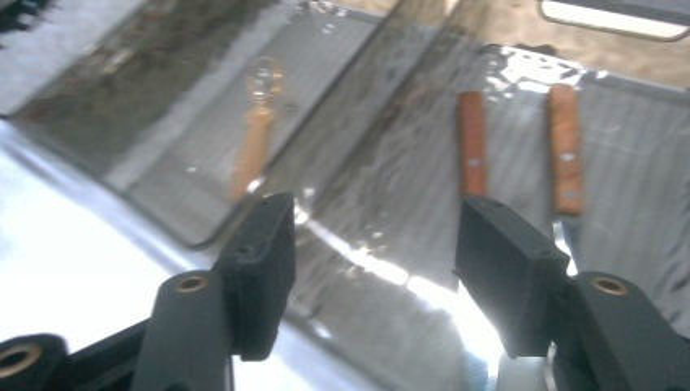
The distance from the spot at pixel (140, 241) to the pale wooden utensil at pixel (253, 147) is 4 inches.
Of the spot at pixel (441, 49) and the pale wooden utensil at pixel (253, 147), the more distant from the viewpoint is the pale wooden utensil at pixel (253, 147).
In the real scene, the spot at pixel (334, 168) and the spot at pixel (441, 49) are separated by 4 inches, point to point.
The nearer to the camera, of the spot at pixel (301, 48) and the spot at pixel (140, 241), is the spot at pixel (140, 241).
